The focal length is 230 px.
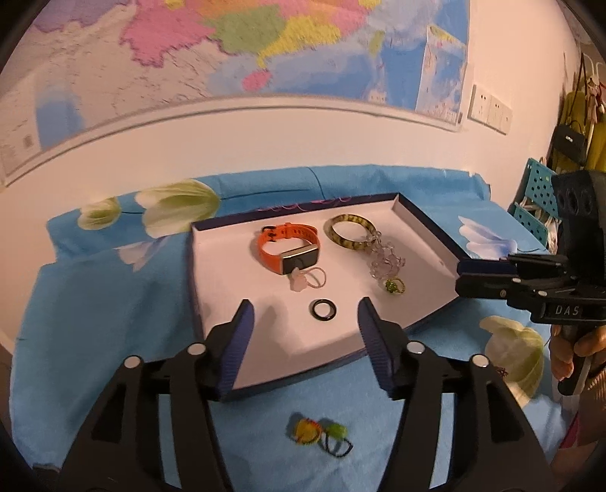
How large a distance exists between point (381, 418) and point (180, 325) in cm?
18.1

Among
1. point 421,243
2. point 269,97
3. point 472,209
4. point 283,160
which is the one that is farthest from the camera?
point 472,209

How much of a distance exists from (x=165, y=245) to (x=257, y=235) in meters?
0.113

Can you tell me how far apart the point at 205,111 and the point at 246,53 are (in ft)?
0.304

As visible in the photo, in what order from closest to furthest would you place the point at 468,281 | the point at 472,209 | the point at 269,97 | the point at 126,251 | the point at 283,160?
the point at 468,281 < the point at 126,251 < the point at 269,97 < the point at 283,160 < the point at 472,209

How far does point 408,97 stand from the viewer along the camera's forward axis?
0.312 m

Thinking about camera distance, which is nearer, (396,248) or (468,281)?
(468,281)

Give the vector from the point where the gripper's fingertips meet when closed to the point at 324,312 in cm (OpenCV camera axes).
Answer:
(1.8, 2.6, 7.1)

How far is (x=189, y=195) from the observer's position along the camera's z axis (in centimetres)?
28.6

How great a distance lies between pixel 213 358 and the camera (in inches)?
2.82

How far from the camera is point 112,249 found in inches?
8.97

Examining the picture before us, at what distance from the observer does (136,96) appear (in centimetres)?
18.9

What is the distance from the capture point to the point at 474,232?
328 mm

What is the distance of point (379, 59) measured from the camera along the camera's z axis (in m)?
0.256

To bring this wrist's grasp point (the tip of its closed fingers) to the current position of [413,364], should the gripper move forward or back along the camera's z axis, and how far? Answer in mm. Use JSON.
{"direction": "back", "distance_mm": 63}

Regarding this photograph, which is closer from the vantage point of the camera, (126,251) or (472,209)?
(126,251)

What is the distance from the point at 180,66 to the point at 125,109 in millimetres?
91

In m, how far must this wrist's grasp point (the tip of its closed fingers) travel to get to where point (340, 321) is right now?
0.080

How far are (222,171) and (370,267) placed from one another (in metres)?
0.234

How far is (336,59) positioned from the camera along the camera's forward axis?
0.245 m

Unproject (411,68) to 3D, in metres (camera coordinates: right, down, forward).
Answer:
(0.178, -0.292, 0.275)

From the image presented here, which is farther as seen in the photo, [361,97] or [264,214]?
[361,97]

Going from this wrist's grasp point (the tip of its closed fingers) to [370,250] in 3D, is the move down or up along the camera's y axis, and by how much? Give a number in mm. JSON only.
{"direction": "up", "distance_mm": 28}

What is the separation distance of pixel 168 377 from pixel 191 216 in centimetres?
27.7

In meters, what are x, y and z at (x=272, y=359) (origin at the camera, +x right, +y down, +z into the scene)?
(-0.025, 0.089, 0.164)

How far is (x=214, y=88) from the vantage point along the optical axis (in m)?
0.227

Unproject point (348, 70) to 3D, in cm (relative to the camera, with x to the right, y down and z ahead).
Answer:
(6.2, -24.6, 26.1)
